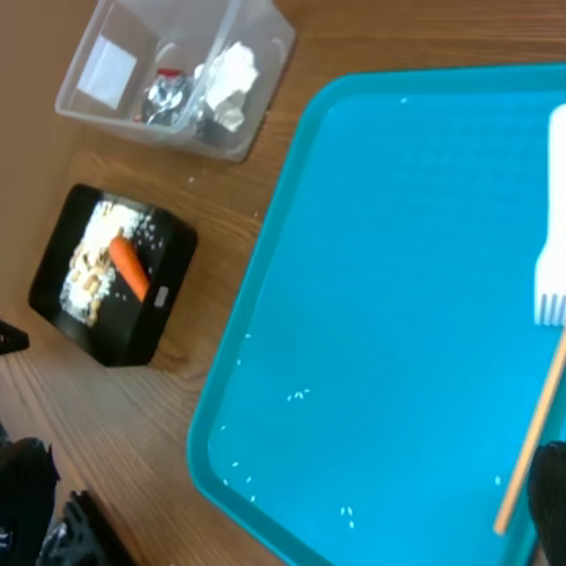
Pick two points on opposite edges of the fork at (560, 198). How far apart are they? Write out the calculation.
Actual size ≈ 15.5 cm
Edges: (555, 325), (564, 103)
Size in pixels = sqrt((564 - 555)^2 + (325 - 103)^2) = 222 px
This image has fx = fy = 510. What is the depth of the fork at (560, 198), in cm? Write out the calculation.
Depth = focal length * actual size / size in pixels = 510 * 15.5 / 222 = 35.6 cm
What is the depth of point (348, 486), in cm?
38.6
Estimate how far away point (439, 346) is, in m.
0.373
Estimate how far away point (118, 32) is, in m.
0.725
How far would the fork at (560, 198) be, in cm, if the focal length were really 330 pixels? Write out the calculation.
Depth = focal length * actual size / size in pixels = 330 * 15.5 / 222 = 23.0 cm
